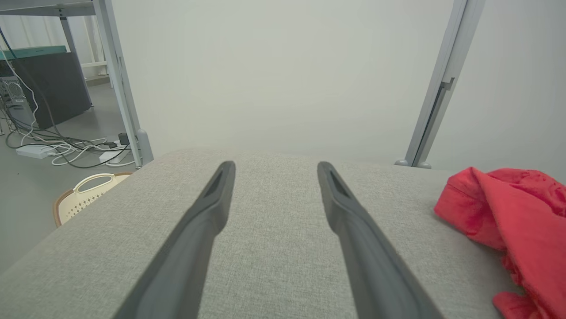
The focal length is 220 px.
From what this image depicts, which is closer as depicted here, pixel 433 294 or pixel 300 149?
pixel 433 294

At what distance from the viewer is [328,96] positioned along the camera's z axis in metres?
0.67

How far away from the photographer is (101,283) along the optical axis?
0.660 feet

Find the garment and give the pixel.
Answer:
[517, 213]

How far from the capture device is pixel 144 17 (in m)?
0.67

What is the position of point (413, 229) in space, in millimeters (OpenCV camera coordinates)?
(159, 93, 262)

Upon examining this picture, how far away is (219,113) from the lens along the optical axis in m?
0.78

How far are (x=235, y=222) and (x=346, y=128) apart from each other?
0.54m

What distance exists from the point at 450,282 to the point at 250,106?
667mm

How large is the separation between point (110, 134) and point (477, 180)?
6.038 ft

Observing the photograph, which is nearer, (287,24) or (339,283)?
(339,283)

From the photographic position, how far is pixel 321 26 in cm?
59.2

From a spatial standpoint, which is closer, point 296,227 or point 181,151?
point 296,227

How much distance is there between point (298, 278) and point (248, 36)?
0.65 meters

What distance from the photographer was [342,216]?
0.248 feet

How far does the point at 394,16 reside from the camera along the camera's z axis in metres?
0.55

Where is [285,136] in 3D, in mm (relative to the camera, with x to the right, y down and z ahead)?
(12, -59, 768)

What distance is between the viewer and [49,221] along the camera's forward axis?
0.83 meters

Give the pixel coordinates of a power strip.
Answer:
(34, 152)
